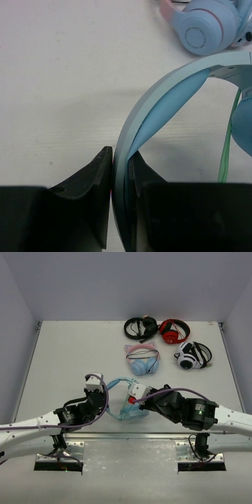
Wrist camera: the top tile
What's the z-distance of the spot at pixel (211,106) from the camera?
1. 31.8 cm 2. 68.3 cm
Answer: 1. 31.8 cm
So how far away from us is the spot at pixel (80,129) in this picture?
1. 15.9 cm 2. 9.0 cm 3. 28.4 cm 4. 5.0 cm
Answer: 3. 28.4 cm
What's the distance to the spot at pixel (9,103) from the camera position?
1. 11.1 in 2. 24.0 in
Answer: 1. 11.1 in
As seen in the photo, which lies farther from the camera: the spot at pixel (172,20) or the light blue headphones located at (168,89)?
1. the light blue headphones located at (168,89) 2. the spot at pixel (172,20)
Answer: 2. the spot at pixel (172,20)
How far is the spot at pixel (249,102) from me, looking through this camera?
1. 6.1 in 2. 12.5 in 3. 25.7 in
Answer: 1. 6.1 in
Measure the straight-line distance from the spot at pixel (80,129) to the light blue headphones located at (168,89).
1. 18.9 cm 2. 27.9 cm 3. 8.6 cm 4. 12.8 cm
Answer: 1. 18.9 cm
